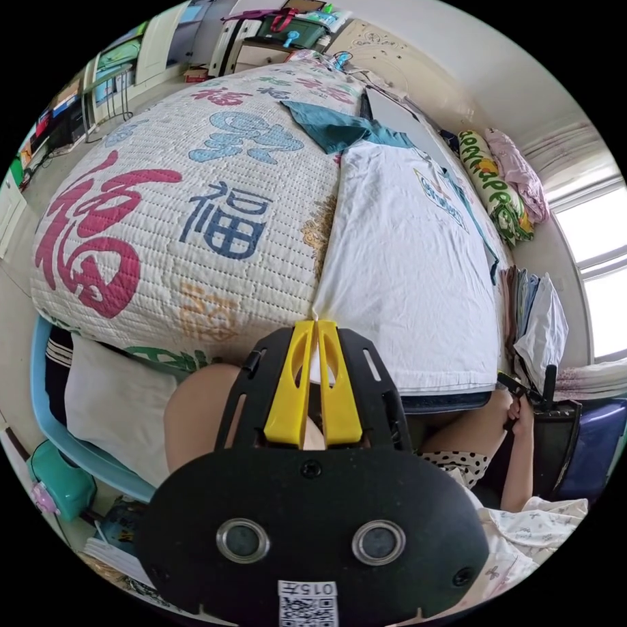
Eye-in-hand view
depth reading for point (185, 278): 170mm.
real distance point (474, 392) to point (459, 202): 625mm.
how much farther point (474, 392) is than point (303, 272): 114mm.
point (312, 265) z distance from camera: 219mm.
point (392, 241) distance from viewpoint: 276mm.
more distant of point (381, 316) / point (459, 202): Point (459, 202).
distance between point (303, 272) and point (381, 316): 113mm.
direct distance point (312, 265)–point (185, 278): 139mm.
